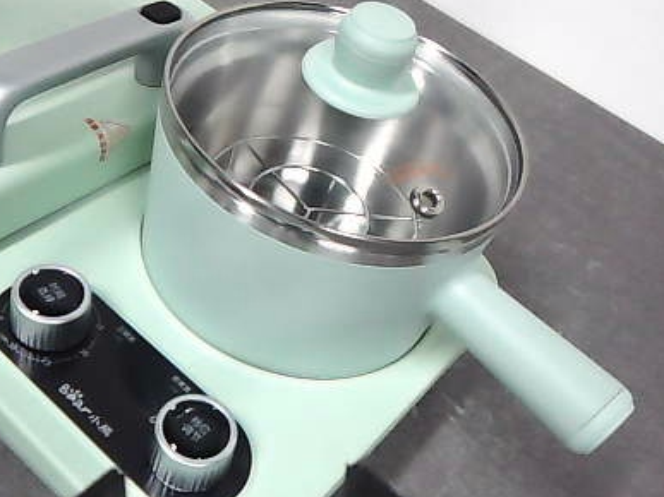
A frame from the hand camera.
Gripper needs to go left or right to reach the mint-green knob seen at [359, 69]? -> Right
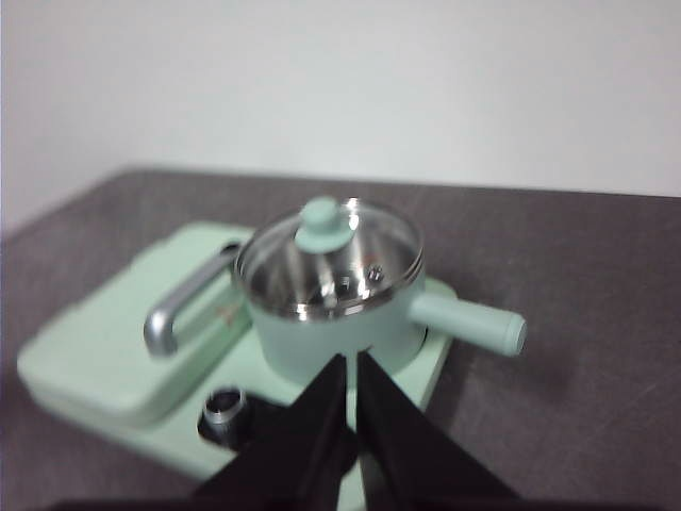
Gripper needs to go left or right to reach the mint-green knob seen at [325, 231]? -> Left
